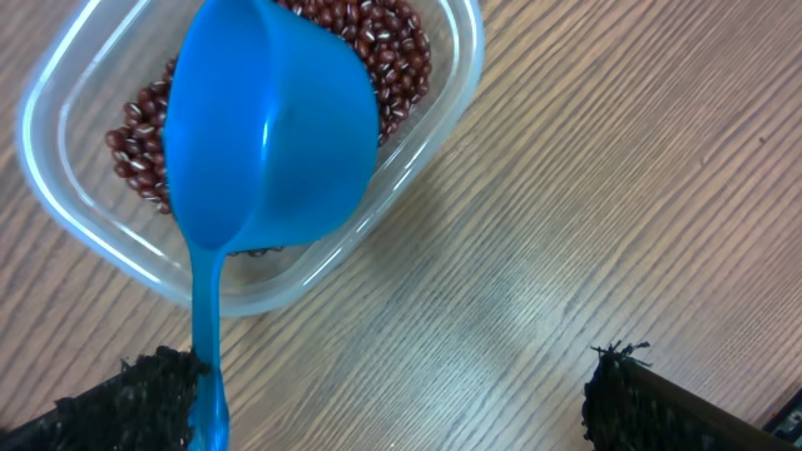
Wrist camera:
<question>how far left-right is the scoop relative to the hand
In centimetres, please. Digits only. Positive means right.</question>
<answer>-3.5</answer>
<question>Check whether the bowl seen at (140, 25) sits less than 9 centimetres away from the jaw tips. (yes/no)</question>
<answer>No</answer>
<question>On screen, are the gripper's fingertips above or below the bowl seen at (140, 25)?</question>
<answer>Below</answer>
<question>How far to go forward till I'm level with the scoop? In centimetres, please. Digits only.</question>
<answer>4.1</answer>
